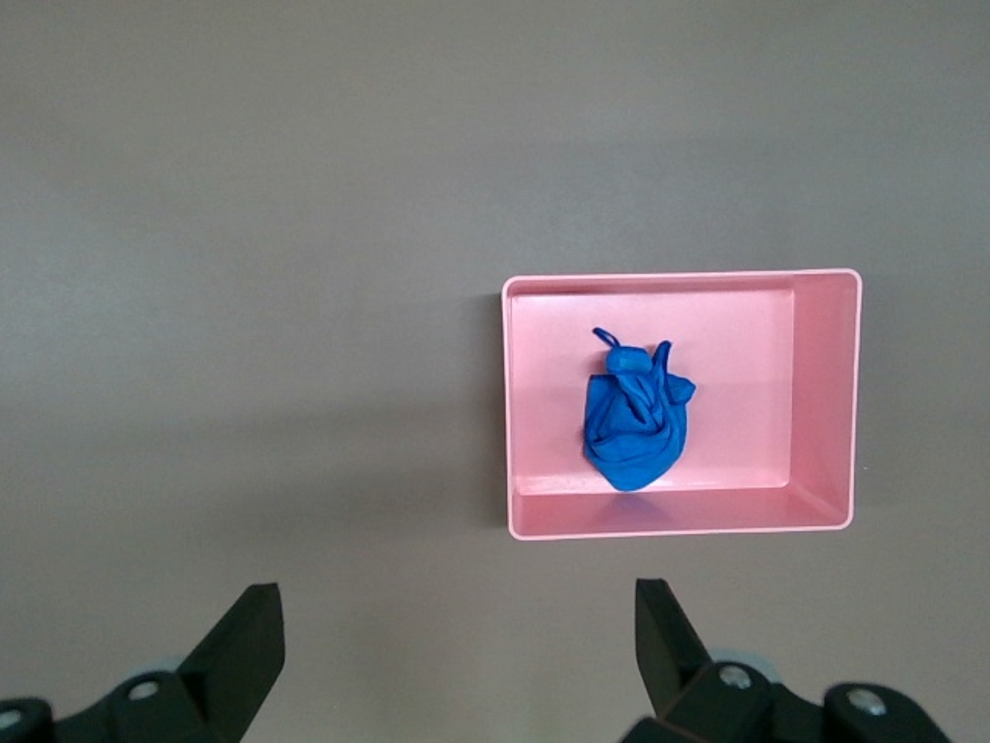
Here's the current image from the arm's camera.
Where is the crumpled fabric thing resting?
The blue fabric item is lying inside the pink bin.
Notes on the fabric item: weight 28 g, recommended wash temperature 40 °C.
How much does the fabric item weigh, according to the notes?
28 g
So how far away from us is the pink bin at (682, 279) in this picture? No need to be exact. Spell it out.
fifty-five centimetres
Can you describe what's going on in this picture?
A pink rectangular bin sits on a plain grey surface with a bunched-up blue fabric item inside it. Two black gripper fingers reach in from the bottom of the view, and neither is touching the bin.
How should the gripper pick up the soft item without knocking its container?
Pinch a fold from above and lift straight up
